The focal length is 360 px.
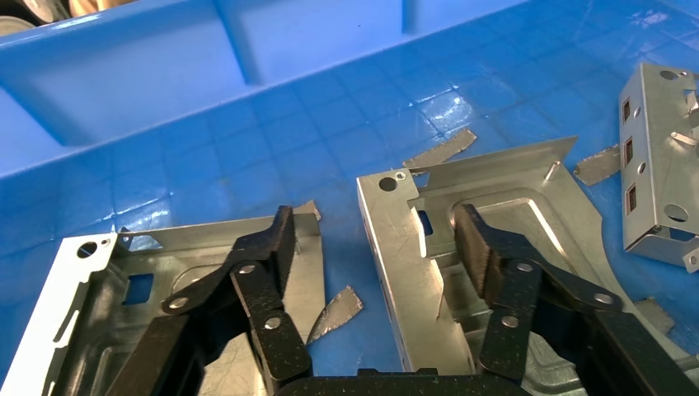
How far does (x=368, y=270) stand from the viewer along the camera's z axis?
22.4cm

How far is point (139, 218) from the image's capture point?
0.863 feet

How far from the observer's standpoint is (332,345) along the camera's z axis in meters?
0.201

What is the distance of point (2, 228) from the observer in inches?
10.57

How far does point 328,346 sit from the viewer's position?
0.658ft

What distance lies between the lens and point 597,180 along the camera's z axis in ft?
0.806

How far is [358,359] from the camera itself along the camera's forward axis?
19.5 centimetres

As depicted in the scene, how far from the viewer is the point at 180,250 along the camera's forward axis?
23.1 cm

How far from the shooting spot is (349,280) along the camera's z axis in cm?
22.2
